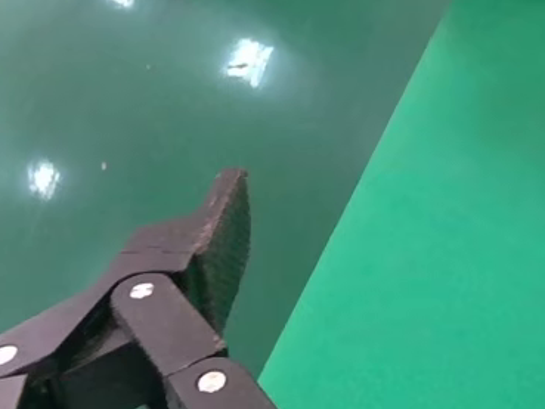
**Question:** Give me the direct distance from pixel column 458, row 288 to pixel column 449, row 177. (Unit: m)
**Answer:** 0.059

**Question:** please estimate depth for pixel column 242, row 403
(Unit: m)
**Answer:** 0.089

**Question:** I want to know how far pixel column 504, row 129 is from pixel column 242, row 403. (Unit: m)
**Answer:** 0.264

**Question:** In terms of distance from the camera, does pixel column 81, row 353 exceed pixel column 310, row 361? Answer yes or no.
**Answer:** no

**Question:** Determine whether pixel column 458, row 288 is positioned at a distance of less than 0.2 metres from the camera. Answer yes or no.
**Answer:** no

